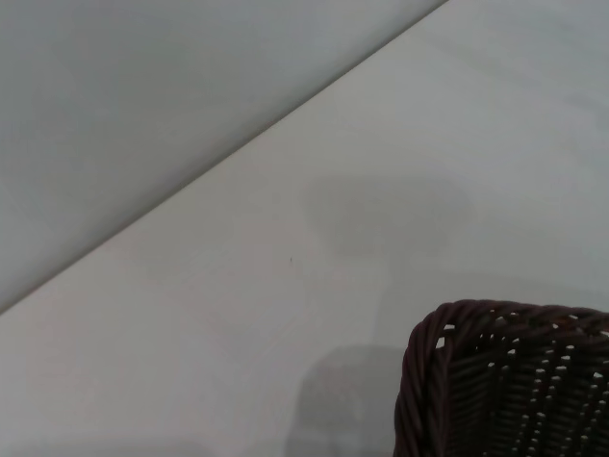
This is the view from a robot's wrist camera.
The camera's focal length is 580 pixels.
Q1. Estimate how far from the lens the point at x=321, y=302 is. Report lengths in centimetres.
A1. 32.1 cm.

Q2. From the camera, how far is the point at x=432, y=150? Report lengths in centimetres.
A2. 39.4 cm.

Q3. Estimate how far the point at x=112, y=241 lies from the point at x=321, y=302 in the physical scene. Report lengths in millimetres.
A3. 129 mm.

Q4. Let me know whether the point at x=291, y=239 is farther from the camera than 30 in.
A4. No.

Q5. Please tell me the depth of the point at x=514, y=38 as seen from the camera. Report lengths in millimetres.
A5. 476 mm.

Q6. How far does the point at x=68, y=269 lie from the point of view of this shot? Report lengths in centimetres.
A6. 33.2 cm.

